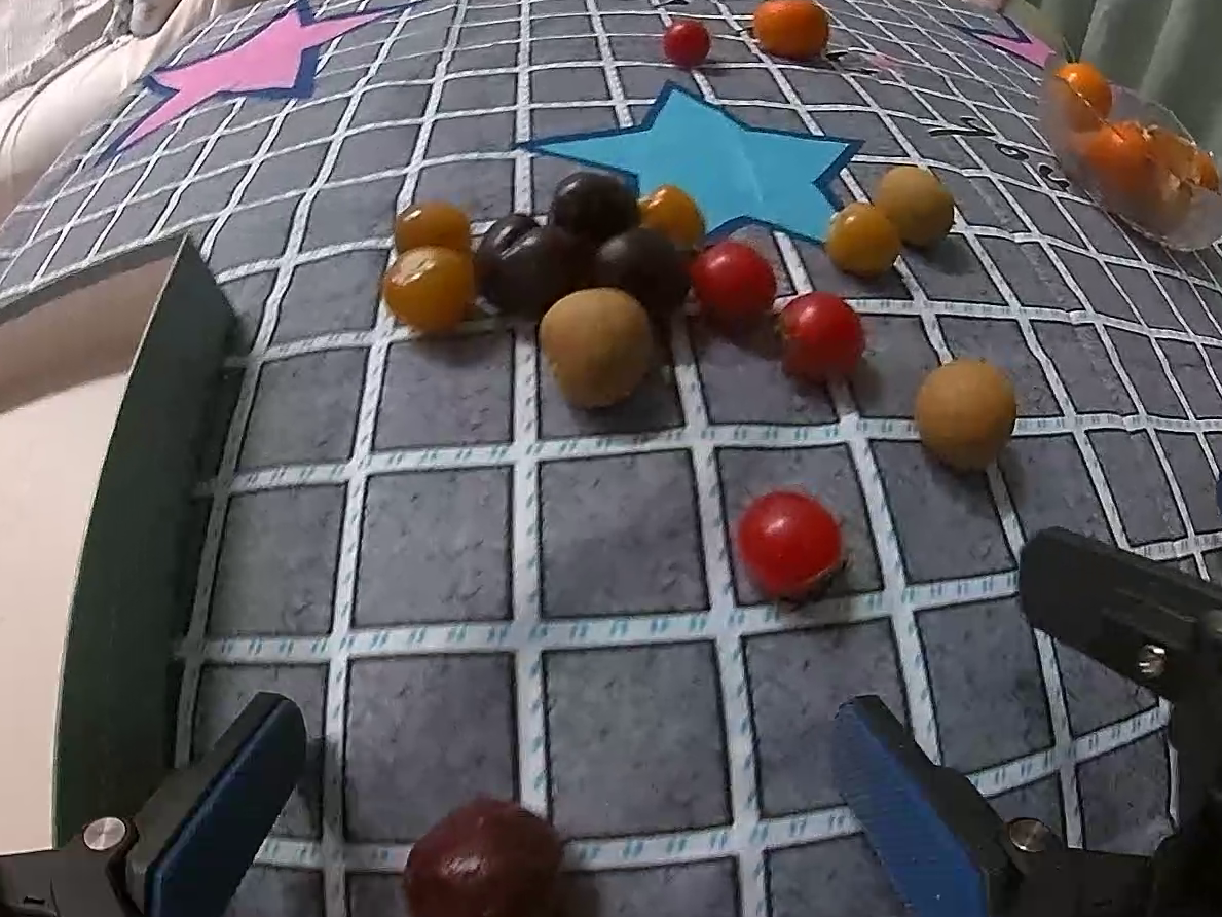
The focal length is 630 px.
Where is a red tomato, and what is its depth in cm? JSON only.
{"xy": [790, 544], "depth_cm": 11.3}
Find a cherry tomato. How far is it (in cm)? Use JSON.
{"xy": [824, 340], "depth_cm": 13.4}
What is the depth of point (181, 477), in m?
0.133
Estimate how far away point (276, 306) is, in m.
0.169
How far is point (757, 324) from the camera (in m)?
0.156
